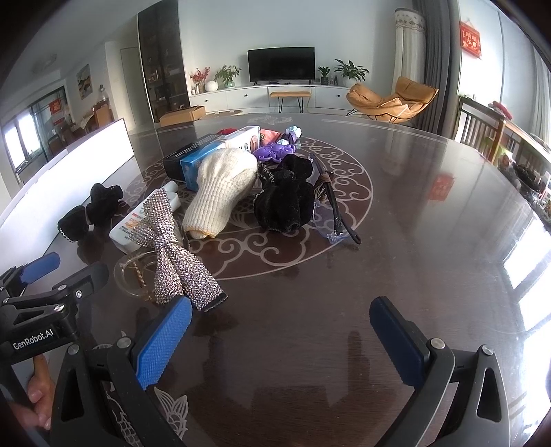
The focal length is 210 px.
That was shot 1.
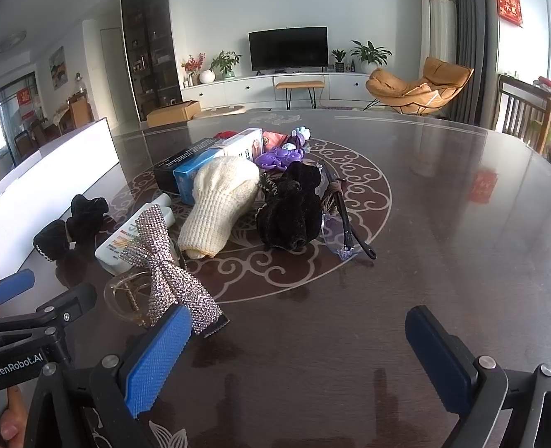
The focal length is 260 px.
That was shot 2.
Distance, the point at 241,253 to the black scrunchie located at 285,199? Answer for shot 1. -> I get 6.1cm.
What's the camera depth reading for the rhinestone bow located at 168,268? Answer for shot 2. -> Roughly 14.1cm from the viewpoint.
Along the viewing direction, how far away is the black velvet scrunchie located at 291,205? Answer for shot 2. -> Looks like 18.9cm.
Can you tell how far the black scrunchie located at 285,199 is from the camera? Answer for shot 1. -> Roughly 16.5cm from the viewpoint.
